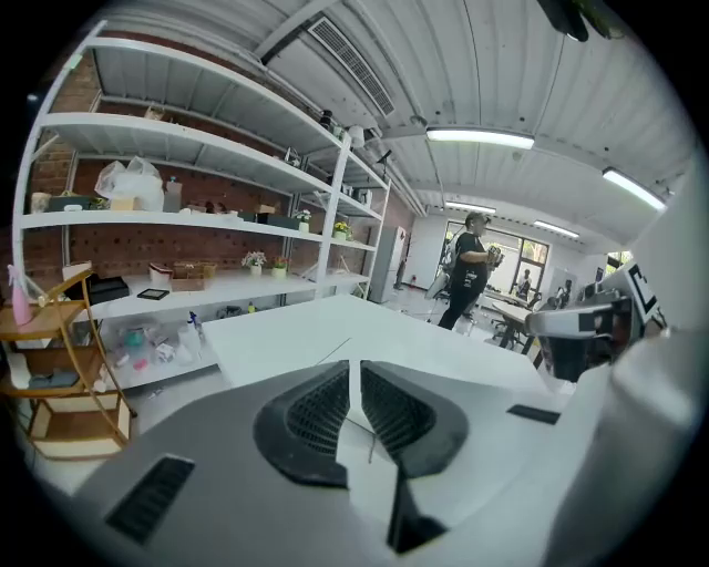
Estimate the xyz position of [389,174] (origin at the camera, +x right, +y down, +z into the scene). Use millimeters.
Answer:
(649, -2087, 2906)

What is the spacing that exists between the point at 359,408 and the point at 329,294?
8.144ft

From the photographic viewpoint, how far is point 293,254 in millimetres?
1918

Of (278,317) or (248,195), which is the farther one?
(248,195)

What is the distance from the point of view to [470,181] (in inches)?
110.16

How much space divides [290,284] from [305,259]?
34.13 inches

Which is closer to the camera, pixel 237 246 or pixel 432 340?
pixel 432 340

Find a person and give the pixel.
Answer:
(466, 271)

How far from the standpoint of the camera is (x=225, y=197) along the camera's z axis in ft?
3.708

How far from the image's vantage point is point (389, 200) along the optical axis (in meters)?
3.748

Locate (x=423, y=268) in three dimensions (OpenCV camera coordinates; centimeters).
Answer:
(218.9, -39.7, 516.9)

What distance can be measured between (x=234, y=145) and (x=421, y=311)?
355.8 centimetres

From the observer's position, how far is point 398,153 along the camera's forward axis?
104.42 inches

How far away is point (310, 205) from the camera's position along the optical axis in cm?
192.6

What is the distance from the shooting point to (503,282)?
4.008 m

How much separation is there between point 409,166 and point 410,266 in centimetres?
308.7

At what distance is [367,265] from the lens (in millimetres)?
3310

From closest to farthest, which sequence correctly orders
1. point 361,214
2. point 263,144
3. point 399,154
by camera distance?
point 263,144
point 361,214
point 399,154
